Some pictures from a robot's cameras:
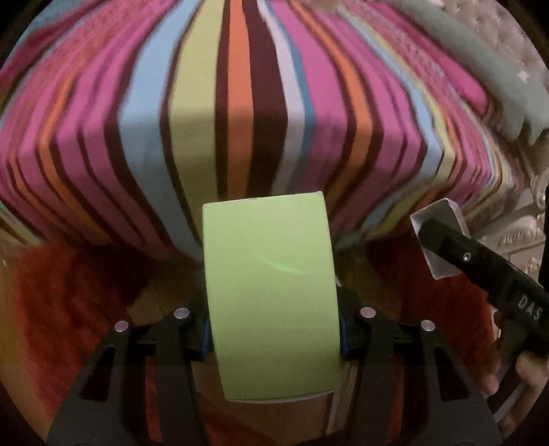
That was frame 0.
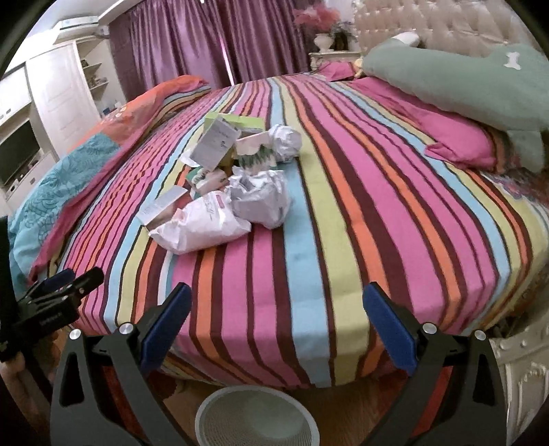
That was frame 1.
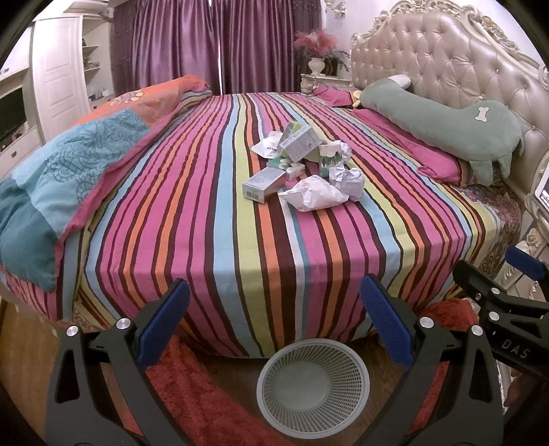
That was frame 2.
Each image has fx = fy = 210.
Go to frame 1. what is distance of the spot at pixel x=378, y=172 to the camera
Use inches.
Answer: The camera depth at the spot at pixel x=378, y=172 is 11.0 inches.
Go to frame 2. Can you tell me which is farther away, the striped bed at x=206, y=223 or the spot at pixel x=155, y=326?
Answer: Of the striped bed at x=206, y=223 and the spot at pixel x=155, y=326, the one with the larger depth is the striped bed at x=206, y=223.
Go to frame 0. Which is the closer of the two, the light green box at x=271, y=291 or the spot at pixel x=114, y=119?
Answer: In the depth comparison of the light green box at x=271, y=291 and the spot at pixel x=114, y=119, the closer one is the light green box at x=271, y=291.
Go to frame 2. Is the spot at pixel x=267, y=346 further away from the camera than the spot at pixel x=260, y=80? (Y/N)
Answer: N
